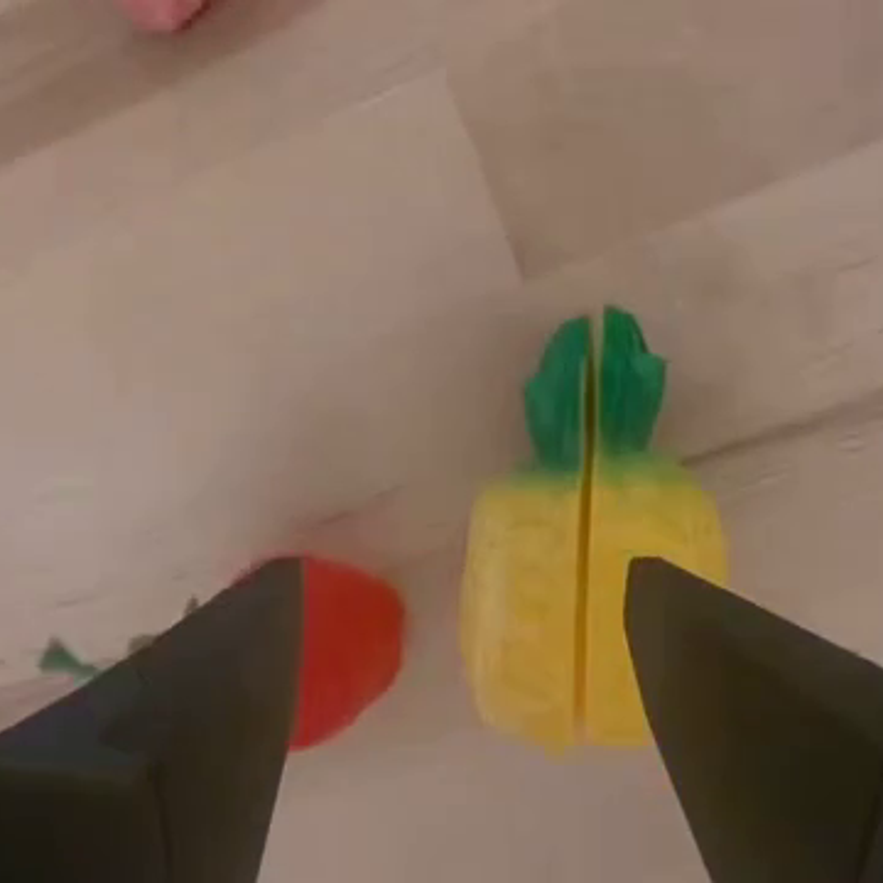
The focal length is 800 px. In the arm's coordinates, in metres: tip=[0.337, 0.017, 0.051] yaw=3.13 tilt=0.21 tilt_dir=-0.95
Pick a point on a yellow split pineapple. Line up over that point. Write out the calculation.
Yellow split pineapple: pixel (599, 506)
Going straight down, the gripper lands at: (482, 508)
Error right in the picture ≈ 0.020 m
Error up in the picture ≈ 0.003 m
Picture right, in the arm's axes = (cos(yaw), sin(yaw)) = (cos(3.13), sin(3.13)) = (-1.000, 0.012)
Picture up, in the arm's axes = (-sin(yaw), cos(yaw)) = (-0.012, -1.000)
Move = error right × picture right + error up × picture up = 0.020 × (-1.000, 0.012) + 0.003 × (-0.012, -1.000) = (-0.020, -0.003) m
Goal = tip + move = (0.337, 0.017) + (-0.020, -0.003) = (0.317, 0.014) m
Distance to move = √((-0.020)² + (-0.003)²) = 0.02022 m
Lined up to begin with (within 0.02 m)? 0.02022 ≥ 0.02, so no
